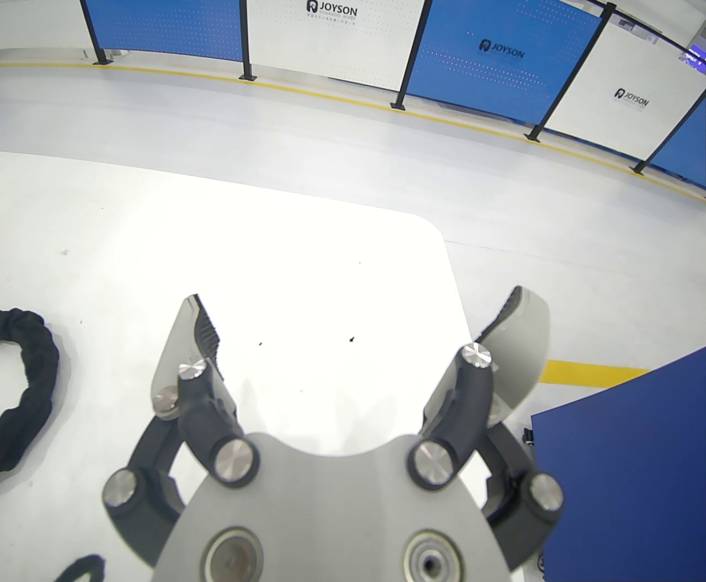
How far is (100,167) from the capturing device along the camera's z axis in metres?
0.39

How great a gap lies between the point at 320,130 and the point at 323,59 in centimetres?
87.2

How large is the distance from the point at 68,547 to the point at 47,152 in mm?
2139

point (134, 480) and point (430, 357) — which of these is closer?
point (134, 480)

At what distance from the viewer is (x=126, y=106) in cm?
182.5

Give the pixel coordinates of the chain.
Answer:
[41,382]

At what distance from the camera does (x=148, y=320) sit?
0.851ft

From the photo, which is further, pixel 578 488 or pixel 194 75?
pixel 194 75

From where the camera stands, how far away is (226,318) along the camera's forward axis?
0.897ft

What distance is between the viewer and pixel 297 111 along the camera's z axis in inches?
83.02

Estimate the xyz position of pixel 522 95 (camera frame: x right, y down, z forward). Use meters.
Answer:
(1.713, -1.729, 2.239)

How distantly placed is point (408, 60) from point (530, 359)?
287.9 centimetres

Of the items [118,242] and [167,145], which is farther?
[167,145]

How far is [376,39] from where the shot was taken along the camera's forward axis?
6.752ft

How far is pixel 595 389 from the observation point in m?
1.04

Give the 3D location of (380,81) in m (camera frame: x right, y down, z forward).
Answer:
(0.392, -1.838, 2.310)

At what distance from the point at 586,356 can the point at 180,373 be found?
1598 millimetres

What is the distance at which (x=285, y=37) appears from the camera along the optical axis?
2105 millimetres
